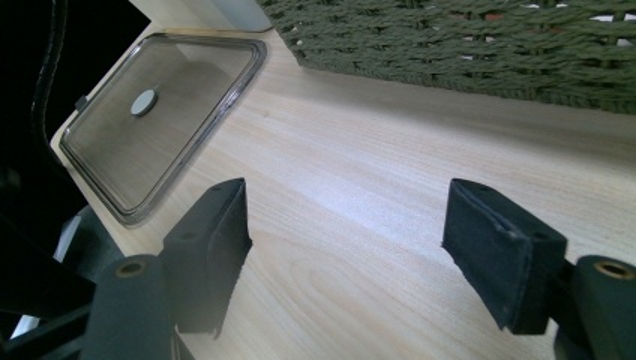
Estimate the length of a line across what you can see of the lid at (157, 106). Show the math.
Physical span ≈ 20.4 cm
Opposite edges: (93, 188), (212, 37)
Span in pixels = sqrt((212 - 93)^2 + (188 - 37)^2) = 192 px
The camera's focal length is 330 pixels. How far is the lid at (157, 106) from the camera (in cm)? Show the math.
Depth = focal length * physical span / span in pixels = 330 * 20.4 / 192 = 35.1 cm
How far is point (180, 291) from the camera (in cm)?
6.9
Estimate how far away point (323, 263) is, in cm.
16.7
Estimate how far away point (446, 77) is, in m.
0.17
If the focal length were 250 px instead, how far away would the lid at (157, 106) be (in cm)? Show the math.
Depth = focal length * physical span / span in pixels = 250 * 20.4 / 192 = 26.6 cm
